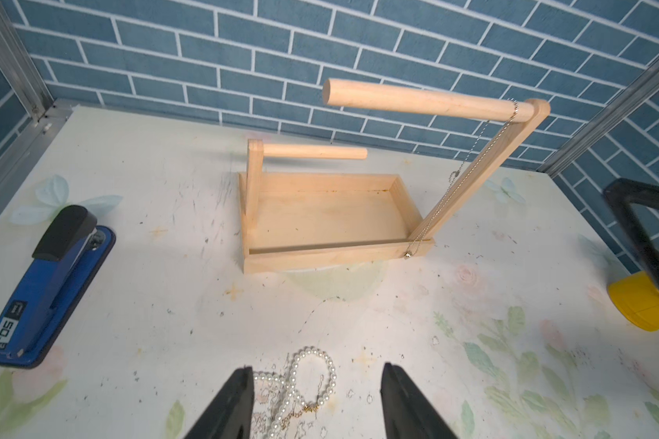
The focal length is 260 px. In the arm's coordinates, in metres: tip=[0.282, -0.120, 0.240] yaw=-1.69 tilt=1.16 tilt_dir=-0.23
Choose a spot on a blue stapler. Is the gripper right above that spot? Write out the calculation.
Blue stapler: at (52, 279)
Where the gripper would land: (258, 420)
Error right in the picture ≈ -0.224 m
Error up in the picture ≈ 0.103 m
Picture right, in the arm's axes = (cos(yaw), sin(yaw)) = (cos(-1.69), sin(-1.69)) = (-0.119, -0.993)
Picture up, in the arm's axes = (-sin(yaw), cos(yaw)) = (0.993, -0.119)
Move = error right × picture right + error up × picture up = -0.224 × (-0.119, -0.993) + 0.103 × (0.993, -0.119) = (0.129, 0.210) m
Goal = tip + move = (0.282, -0.120) + (0.129, 0.210) = (0.411, 0.090) m
Distance to move = √(0.129² + 0.210²) = 0.246 m
Lined up (within 0.02 m)? 0.246 ≥ 0.02, so no
